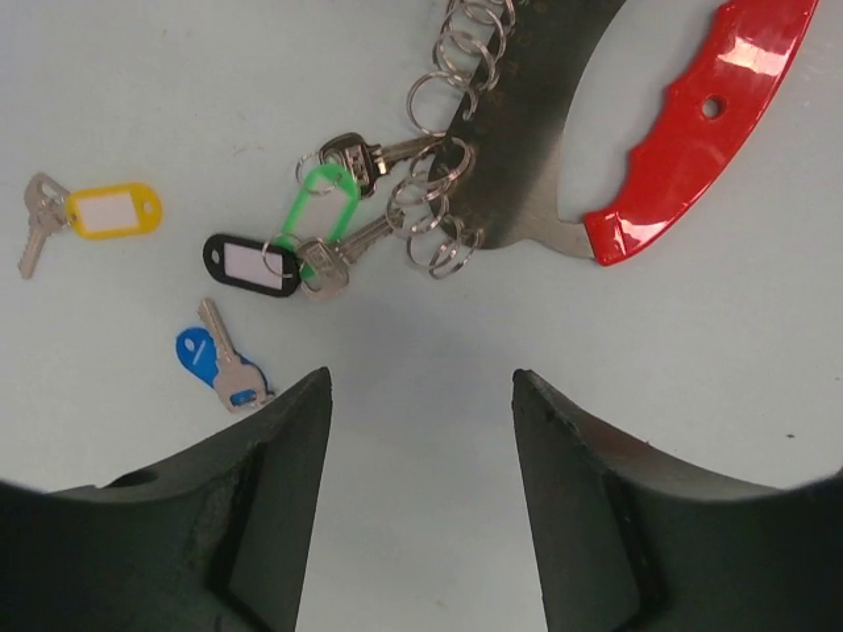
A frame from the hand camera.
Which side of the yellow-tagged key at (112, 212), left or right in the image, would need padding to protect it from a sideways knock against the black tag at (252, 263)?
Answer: Right.
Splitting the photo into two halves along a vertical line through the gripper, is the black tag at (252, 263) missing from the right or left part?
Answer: Right.
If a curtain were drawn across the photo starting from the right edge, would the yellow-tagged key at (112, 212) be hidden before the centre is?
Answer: No.
